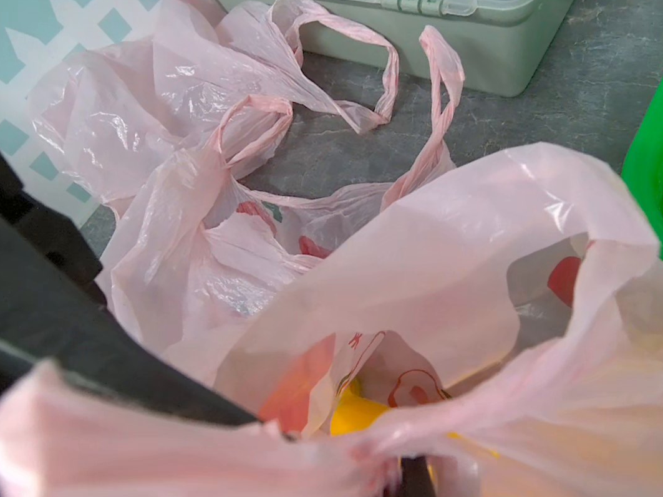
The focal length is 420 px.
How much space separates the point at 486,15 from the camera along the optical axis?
1.026 ft

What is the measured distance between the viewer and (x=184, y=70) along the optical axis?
50.1cm

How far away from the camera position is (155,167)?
457 millimetres

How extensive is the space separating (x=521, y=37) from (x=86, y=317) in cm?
35.8

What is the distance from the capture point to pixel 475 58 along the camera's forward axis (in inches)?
14.28

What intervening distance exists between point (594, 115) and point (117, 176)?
1.521 ft

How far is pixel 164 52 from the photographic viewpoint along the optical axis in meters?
0.517

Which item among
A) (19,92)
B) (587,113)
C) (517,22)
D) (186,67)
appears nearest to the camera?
(517,22)

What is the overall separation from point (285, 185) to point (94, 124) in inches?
7.77

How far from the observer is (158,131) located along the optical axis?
1.545 ft

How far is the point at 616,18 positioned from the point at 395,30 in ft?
0.735

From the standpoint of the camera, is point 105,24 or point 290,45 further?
point 105,24

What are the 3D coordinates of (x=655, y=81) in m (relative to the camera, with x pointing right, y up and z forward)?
(0.290, 0.140, 0.340)

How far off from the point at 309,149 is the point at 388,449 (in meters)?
0.409

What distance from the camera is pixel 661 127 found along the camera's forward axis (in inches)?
9.04

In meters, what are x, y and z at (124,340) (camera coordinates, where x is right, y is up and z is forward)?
(-0.036, -0.015, 0.080)

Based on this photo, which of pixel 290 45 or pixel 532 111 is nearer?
pixel 532 111

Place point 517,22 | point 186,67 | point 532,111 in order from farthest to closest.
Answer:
point 186,67
point 532,111
point 517,22

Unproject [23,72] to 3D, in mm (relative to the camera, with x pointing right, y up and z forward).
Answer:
(-350, 188, 539)

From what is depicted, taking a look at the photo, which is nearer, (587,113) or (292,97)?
(587,113)

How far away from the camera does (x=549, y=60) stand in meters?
0.395

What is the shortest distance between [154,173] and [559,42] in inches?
16.62

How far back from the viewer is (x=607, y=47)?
14.75 inches
